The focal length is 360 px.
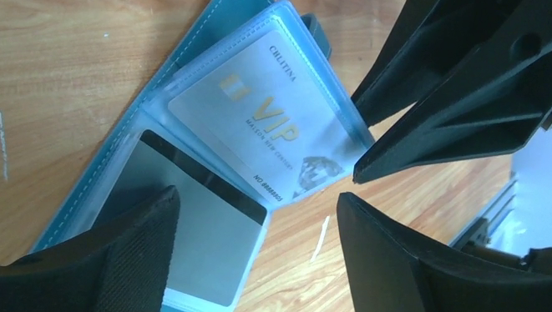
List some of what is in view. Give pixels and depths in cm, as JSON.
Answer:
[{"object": "seated credit cards", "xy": [267, 129], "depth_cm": 15.6}, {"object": "open card holder", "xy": [150, 129], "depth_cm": 14.0}]

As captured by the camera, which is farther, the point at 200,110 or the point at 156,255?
the point at 200,110

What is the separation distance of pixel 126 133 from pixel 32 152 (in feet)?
0.105

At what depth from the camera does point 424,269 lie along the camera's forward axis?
76mm

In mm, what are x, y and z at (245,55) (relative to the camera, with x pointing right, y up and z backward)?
(-11, 37, -134)

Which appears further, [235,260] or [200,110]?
[235,260]

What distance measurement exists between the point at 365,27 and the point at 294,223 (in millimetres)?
147

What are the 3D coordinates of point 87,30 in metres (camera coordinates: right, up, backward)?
(-0.069, 0.046, -0.128)

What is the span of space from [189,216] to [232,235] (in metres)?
0.028

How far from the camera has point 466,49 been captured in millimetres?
179

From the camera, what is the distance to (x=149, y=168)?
0.140 metres

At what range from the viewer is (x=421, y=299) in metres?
0.077

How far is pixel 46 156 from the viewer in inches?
4.88

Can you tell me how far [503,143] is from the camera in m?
0.171

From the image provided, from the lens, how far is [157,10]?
0.481 feet

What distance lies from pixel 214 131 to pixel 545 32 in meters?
0.122

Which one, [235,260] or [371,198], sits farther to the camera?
[371,198]

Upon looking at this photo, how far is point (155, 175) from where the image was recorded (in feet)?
0.468
